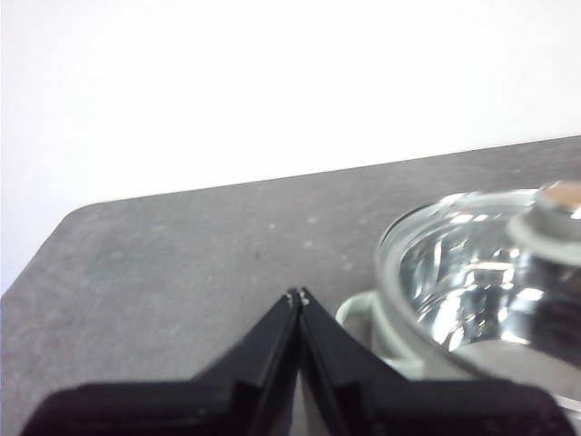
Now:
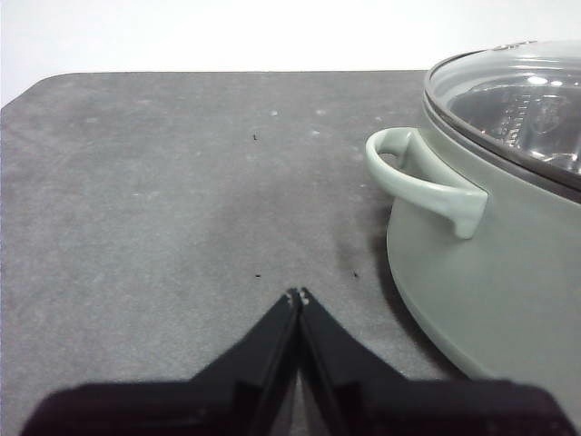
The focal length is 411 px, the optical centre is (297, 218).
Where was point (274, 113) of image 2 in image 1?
[272, 226]
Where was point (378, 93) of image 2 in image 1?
[361, 192]
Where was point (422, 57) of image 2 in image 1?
[398, 150]
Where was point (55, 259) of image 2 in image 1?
hidden
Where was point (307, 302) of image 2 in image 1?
on the gripper
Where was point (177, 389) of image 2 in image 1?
on the gripper
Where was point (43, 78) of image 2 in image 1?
[69, 211]
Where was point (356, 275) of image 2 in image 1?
hidden
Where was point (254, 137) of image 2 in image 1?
[256, 255]
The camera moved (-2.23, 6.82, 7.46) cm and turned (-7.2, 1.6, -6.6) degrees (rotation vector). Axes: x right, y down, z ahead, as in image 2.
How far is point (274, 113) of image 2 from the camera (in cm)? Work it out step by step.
Same point in image 1: (272, 226)
Lens distortion: small
With the camera's turn undone = (272, 226) rotated by (7.2, -1.6, 6.6) degrees = (263, 171)
Parallax in y = 171 - 113 = 58 px
Pixels from centre = 171 - 218 = -47 px
Depth = (focal length · move down - pixels from centre · move ahead) / parallax = (411 · 6.82 - (-47) · 7.46) / 58 = (2803.02 - (-350.62)) / 58 = 3153.64 / 58 = 54.4 cm
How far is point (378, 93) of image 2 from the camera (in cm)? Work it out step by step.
Same point in image 1: (361, 192)
Lens distortion: small
With the camera's turn undone = (361, 192) rotated by (7.2, -1.6, 6.6) degrees = (356, 147)
Parallax in y = 147 - 93 = 54 px
Pixels from centre = 147 - 218 = -71 px
Depth = (focal length · move down - pixels from centre · move ahead) / parallax = (411 · 6.82 - (-71) · 7.46) / 54 = (2803.02 - (-529.66)) / 54 = 3332.68 / 54 = 61.7 cm
